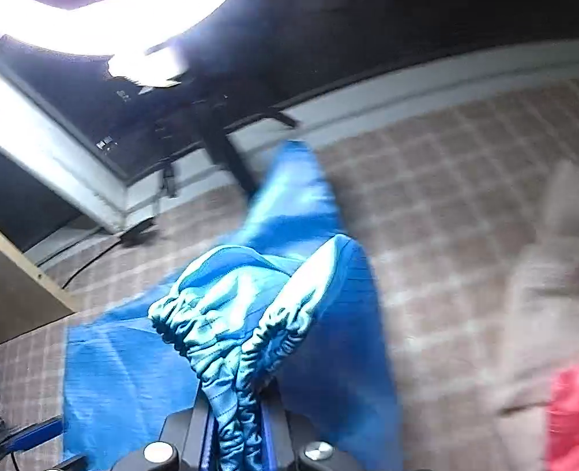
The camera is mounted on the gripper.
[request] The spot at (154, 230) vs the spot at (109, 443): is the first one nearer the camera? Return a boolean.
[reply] false
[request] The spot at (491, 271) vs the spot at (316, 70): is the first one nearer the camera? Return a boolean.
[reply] true
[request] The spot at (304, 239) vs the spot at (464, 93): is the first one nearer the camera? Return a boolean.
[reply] true
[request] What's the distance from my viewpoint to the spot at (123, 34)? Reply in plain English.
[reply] Judging by eye, the spot at (123, 34) is 18.2cm from the camera.
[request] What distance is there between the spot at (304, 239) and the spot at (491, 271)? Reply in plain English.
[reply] The spot at (491, 271) lies at a distance from the spot at (304, 239) of about 14.5cm.
